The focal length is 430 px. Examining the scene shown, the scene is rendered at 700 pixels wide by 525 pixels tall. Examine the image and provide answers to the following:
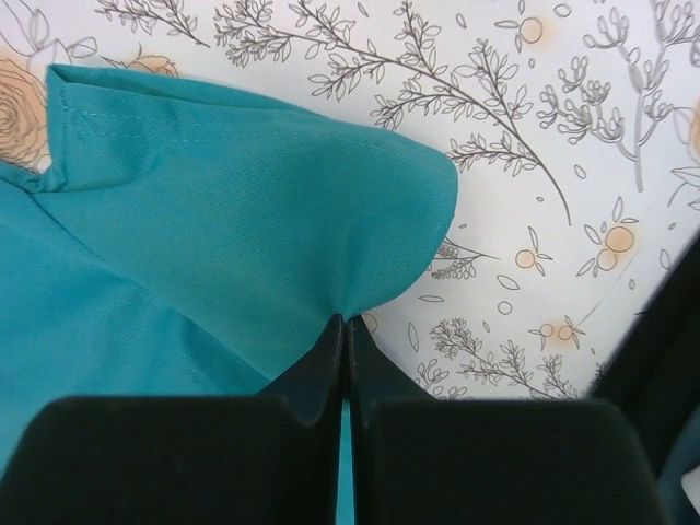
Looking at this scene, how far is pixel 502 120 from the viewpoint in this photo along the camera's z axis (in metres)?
0.170

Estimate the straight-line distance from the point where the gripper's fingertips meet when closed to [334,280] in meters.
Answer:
0.018

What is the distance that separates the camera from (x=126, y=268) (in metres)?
0.159

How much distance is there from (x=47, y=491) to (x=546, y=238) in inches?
7.33

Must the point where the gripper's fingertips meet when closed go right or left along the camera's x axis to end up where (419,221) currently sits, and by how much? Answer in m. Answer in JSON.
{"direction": "right", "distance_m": 0.026}

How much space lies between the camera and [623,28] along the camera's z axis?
0.543 feet

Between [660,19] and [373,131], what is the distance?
0.122 m

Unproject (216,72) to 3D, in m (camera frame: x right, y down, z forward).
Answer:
(-0.050, -0.073, 0.159)

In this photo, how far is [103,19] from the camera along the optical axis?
0.153m

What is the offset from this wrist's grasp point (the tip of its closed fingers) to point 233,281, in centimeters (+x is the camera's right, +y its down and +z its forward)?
(-4.2, -1.4, 0.9)

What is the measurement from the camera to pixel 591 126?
0.566ft

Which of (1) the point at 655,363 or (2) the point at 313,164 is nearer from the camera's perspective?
(2) the point at 313,164

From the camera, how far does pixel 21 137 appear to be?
159mm

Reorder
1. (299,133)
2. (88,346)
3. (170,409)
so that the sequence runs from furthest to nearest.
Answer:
(88,346), (299,133), (170,409)

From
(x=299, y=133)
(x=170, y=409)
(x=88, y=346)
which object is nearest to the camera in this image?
(x=170, y=409)

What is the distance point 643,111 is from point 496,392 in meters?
0.133

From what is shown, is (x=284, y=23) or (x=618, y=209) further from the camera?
(x=618, y=209)

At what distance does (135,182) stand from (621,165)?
0.192 meters

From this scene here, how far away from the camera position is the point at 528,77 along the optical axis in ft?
0.548

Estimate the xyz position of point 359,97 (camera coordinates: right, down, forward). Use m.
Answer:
(0.003, -0.065, 0.165)

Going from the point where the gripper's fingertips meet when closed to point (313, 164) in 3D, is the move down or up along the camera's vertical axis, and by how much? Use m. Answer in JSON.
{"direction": "up", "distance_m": 0.055}

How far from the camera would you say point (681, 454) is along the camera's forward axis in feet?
0.544

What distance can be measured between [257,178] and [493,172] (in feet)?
0.309

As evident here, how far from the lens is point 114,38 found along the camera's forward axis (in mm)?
155

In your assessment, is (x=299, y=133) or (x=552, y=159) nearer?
(x=299, y=133)

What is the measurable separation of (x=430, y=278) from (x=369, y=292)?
0.038 m

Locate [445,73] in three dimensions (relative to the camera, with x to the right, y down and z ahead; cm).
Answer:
(3.7, -7.5, 16.5)
